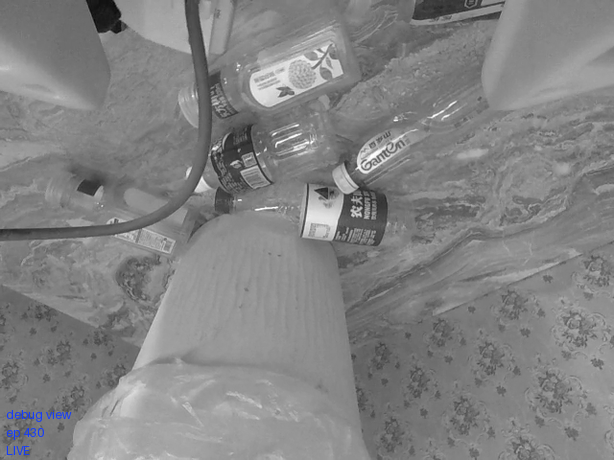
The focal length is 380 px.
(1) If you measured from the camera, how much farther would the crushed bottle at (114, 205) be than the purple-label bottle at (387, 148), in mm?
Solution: about 111 mm
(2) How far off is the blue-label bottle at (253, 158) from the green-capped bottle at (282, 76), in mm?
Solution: about 84 mm
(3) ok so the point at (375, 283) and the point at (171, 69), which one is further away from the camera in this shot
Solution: the point at (375, 283)
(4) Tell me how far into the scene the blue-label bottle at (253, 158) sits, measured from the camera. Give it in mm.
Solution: about 360 mm
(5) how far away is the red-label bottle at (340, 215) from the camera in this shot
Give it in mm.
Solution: about 410 mm
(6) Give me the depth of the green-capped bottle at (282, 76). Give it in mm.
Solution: about 307 mm
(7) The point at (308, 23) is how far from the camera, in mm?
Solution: about 321 mm
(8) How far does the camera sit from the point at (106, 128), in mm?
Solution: about 407 mm
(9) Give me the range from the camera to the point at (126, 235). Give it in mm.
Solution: about 435 mm
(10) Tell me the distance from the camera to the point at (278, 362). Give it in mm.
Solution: about 315 mm
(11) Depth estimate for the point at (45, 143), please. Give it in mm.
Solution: about 421 mm
